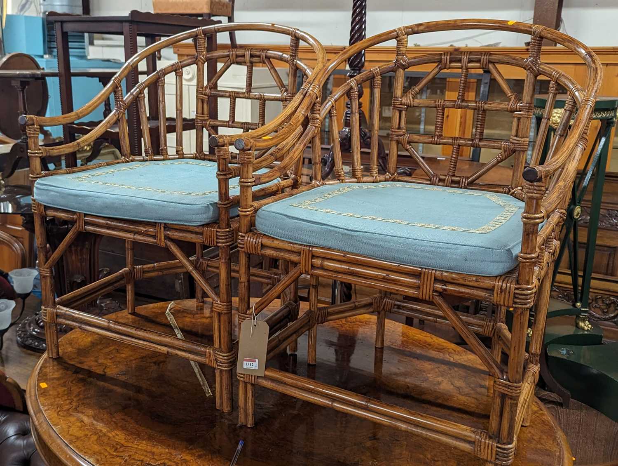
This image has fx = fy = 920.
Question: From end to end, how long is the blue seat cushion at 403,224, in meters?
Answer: 0.45 metres

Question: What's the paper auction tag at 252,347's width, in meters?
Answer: 0.05 metres

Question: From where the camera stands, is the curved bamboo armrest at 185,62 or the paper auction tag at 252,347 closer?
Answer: The paper auction tag

